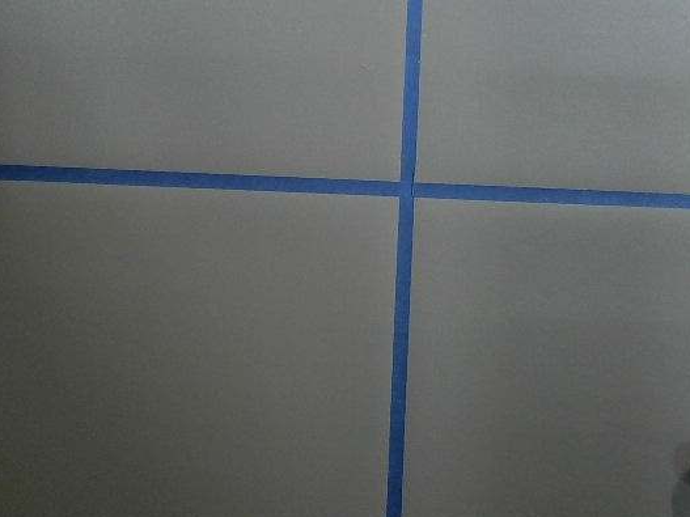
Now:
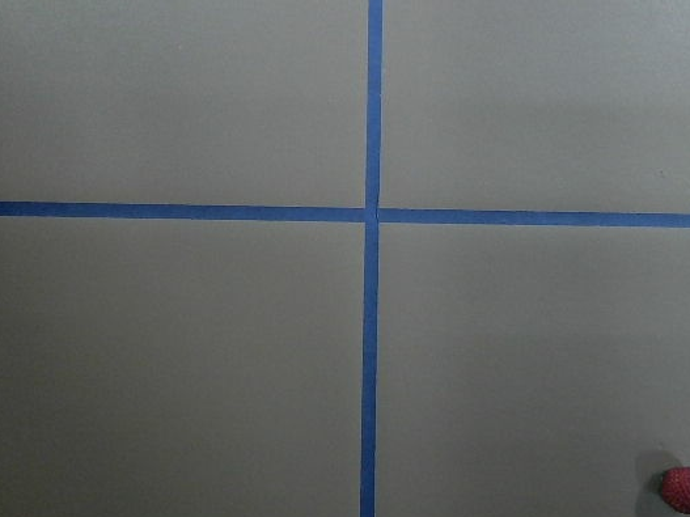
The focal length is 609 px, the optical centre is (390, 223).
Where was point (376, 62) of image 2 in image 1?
[415, 25]
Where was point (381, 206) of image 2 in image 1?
[417, 180]
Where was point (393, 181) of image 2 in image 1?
[430, 154]
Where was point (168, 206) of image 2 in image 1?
[190, 174]
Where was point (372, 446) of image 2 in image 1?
[402, 432]
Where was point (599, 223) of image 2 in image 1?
[646, 203]
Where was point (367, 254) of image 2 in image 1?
[401, 231]
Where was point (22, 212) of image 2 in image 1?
[35, 177]
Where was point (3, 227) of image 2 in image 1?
[14, 192]
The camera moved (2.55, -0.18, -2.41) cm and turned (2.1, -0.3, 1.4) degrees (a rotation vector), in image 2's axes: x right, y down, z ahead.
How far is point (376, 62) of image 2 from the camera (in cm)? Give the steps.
Match in image 1: (415, 25)
Lens distortion: small
With the camera's turn undone = (415, 25) rotated by (-2.1, 0.3, -1.4) degrees = (413, 49)
Parallax in x = 413 - 376 = 37 px
Pixels from centre = 413 - 390 = 23 px
Depth = (focal length × move right - pixels from centre × move ahead) / parallax = (609 × 2.55 - 23 × (-2.41)) / 37 = (1552.95 - (-55.43)) / 37 = 1608.38 / 37 = 43.5 cm
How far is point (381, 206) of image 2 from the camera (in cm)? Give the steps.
Match in image 1: (417, 180)
Lens distortion: small
With the camera's turn undone = (417, 180) rotated by (-2.1, 0.3, -1.4) degrees = (419, 202)
Parallax in x = 419 - 381 = 38 px
Pixels from centre = 419 - 390 = 29 px
Depth = (focal length × move right - pixels from centre × move ahead) / parallax = (609 × 2.55 - 29 × (-2.41)) / 38 = (1552.95 - (-69.89)) / 38 = 1622.84 / 38 = 42.7 cm
